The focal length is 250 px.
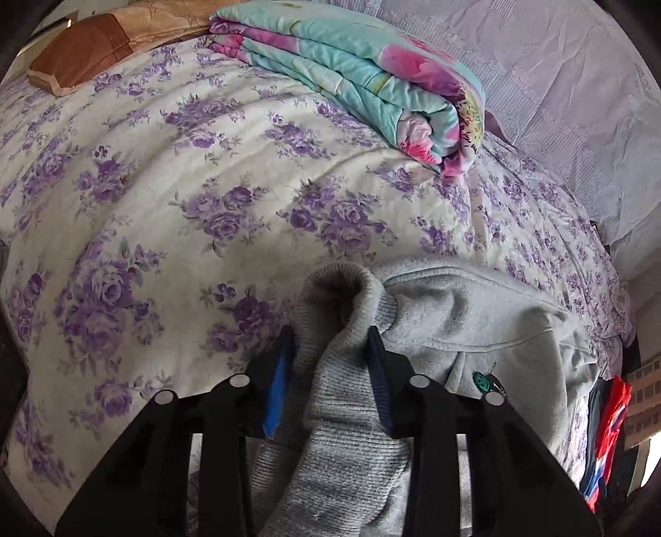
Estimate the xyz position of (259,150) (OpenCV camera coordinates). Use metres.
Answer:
(-0.053, -0.093, 0.175)

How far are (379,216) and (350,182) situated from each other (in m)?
0.04

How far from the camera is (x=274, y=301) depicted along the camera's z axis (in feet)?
0.44

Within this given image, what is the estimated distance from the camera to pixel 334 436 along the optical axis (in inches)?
3.36

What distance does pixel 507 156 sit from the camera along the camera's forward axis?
0.46 meters

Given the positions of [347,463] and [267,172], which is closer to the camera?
[347,463]

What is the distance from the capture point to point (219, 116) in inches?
6.54

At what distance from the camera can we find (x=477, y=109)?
0.21 metres

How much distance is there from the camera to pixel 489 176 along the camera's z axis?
39.7 centimetres

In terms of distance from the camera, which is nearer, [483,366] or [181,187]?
[181,187]

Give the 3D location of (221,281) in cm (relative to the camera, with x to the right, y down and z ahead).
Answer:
(-5.7, 0.5, 12.7)

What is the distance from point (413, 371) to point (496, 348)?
158 millimetres

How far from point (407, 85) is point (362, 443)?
31.8 centimetres

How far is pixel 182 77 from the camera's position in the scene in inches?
7.18

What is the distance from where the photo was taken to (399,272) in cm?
14.4

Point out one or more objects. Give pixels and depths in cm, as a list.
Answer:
- grey pants (475,314): 16.6 cm
- floral bedsheet (165,198): 12.7 cm

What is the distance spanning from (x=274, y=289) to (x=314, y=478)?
0.320 ft

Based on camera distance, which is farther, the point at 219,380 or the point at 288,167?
the point at 288,167
